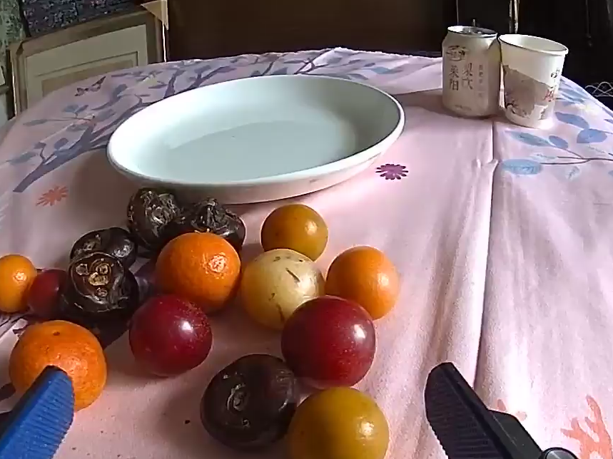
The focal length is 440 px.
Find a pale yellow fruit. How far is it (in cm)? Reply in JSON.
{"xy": [277, 279], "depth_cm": 20.7}
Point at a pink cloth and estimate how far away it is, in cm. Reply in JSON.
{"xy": [559, 263], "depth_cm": 21.4}
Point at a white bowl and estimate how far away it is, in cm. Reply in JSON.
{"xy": [270, 137], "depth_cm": 39.7}
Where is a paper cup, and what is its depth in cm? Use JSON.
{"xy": [532, 60], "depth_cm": 32.1}
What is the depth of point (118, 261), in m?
0.242
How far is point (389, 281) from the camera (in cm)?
20.2
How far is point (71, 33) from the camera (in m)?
1.291
